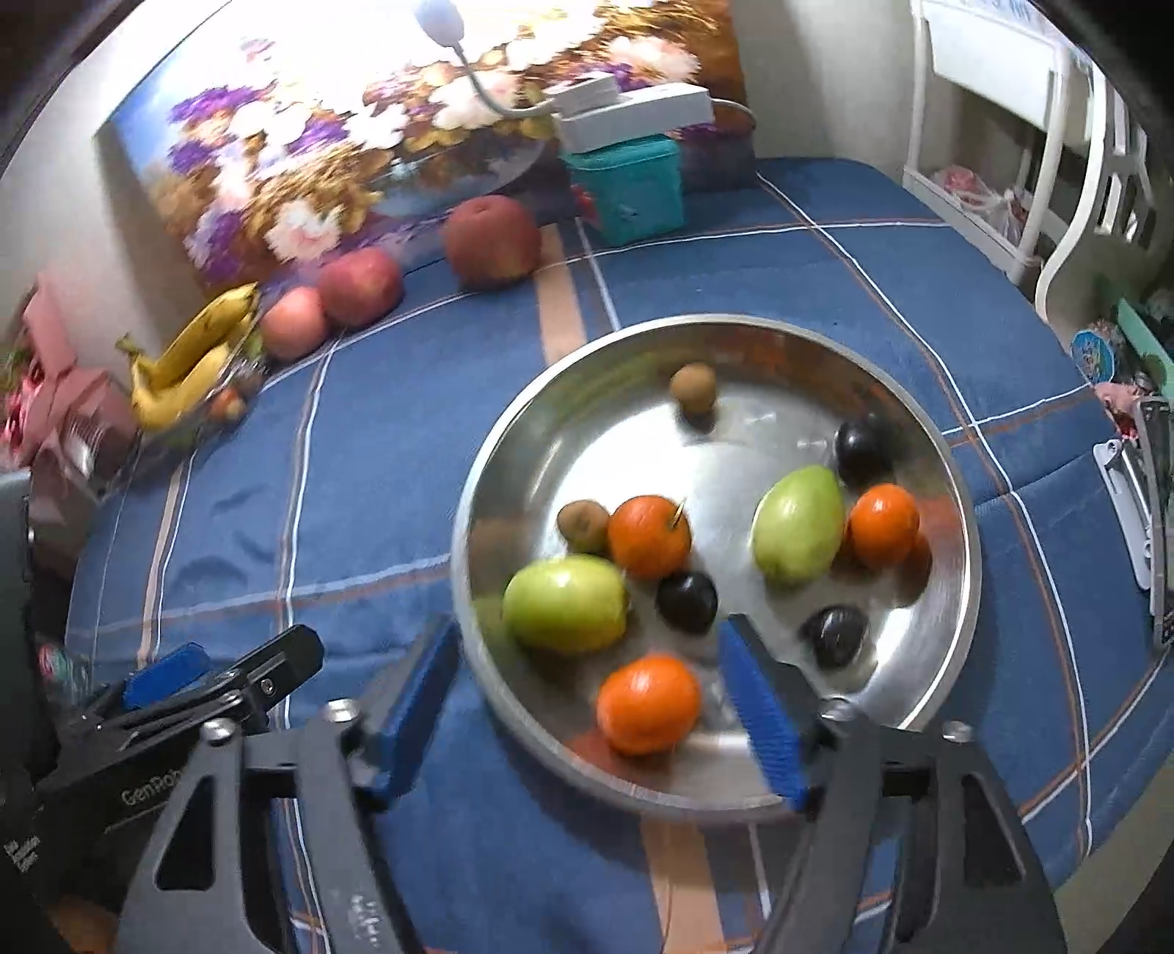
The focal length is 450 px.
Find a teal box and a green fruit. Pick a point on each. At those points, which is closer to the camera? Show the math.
Teal box: pixel (625, 183), depth ≈ 26.9 cm
Green fruit: pixel (569, 604), depth ≈ 16.6 cm
Depths: 16.6 < 26.9
Answer: green fruit
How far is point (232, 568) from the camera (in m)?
0.256
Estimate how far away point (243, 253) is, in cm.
30.5
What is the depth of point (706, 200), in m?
0.334
